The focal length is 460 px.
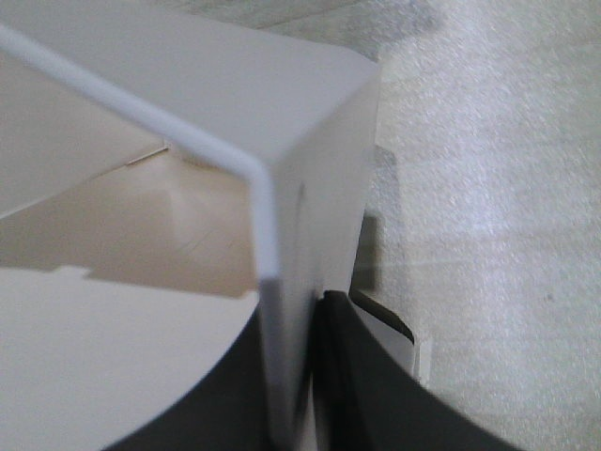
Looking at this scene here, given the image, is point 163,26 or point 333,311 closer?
point 333,311

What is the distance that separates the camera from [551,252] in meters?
0.658

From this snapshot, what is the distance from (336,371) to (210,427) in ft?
0.085

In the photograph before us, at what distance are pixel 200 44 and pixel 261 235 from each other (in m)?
0.073

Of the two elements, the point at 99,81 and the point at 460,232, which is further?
the point at 460,232

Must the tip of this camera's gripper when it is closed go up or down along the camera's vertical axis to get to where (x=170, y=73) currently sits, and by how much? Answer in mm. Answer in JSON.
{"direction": "up", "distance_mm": 57}

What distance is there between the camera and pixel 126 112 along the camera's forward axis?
76 mm

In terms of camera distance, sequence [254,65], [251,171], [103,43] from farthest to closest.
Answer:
[254,65]
[103,43]
[251,171]

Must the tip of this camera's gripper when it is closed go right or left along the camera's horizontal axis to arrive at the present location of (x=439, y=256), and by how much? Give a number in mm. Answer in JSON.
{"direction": "right", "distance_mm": 202}

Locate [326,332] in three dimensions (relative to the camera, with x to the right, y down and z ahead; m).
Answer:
(0.005, 0.026, 0.097)

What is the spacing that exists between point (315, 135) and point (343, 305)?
0.037 m

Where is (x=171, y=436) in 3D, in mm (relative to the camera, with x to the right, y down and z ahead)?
(-16, 29, 60)

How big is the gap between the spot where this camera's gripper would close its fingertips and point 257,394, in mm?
49

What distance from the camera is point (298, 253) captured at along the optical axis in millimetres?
92

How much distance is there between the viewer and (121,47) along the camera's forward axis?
96mm

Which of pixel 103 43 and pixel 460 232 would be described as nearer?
pixel 103 43

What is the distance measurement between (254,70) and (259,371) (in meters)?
0.075

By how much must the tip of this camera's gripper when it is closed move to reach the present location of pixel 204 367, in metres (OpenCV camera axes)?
(-0.055, 0.061, 0.148)

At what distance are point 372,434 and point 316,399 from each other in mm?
33

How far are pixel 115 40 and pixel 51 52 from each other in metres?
0.022

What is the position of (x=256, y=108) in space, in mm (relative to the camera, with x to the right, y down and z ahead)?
(-9, -20, 92)

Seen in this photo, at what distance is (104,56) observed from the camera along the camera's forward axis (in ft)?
0.286

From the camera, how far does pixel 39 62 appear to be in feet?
0.252

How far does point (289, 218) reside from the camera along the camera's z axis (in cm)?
8.2

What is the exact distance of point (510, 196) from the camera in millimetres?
651

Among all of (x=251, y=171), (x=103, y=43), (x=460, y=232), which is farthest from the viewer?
(x=460, y=232)

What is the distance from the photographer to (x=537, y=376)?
73.0 centimetres
